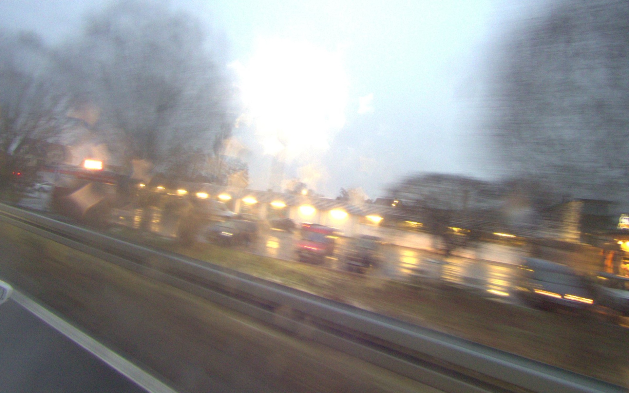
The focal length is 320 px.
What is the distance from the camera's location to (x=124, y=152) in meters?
9.17

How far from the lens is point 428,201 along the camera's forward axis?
14499 millimetres

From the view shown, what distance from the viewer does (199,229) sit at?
57.9 ft

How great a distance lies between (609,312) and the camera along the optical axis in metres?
4.20

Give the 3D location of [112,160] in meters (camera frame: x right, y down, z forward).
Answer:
(-5.48, -1.16, 8.68)

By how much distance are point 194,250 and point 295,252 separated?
5.44m

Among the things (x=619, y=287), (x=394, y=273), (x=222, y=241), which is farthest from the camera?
(x=222, y=241)

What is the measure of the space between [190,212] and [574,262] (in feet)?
53.0

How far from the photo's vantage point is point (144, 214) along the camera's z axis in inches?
386

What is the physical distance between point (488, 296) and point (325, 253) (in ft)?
24.9

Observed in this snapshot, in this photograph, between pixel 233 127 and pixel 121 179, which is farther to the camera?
pixel 233 127

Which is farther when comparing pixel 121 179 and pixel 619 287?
pixel 121 179

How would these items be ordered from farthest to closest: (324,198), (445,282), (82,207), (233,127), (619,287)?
(324,198), (82,207), (445,282), (233,127), (619,287)

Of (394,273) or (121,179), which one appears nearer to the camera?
(121,179)

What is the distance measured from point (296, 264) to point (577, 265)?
41.8 ft

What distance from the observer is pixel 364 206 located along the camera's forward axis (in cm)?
4302

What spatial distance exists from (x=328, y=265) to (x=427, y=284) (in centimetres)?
478

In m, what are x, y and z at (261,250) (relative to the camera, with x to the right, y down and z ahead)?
(-3.18, 2.53, 18.79)

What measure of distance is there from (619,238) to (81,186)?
24.5 meters

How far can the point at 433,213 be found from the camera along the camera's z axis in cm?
1422

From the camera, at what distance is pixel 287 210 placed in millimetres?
48302

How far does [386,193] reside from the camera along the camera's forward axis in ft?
50.4

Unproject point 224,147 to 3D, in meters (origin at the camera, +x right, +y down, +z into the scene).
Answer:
(-2.93, -1.77, 10.34)
